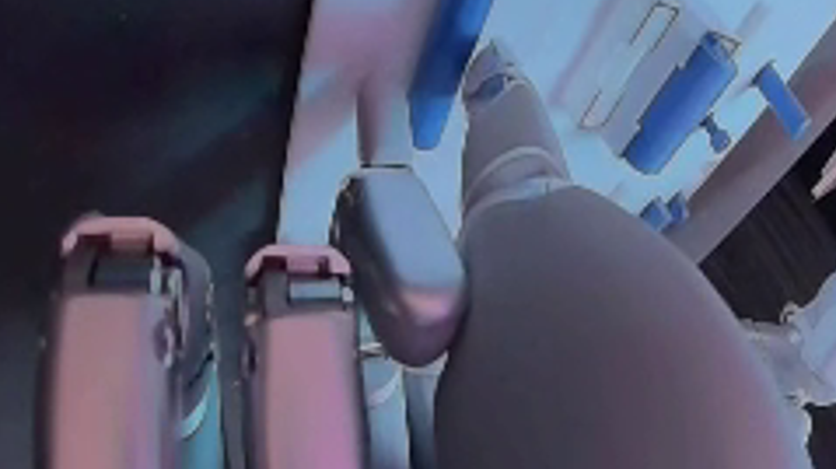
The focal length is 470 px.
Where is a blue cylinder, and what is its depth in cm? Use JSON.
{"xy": [690, 92], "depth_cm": 18.8}
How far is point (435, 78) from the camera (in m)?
0.129
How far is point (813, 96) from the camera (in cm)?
44.5
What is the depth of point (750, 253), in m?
1.735
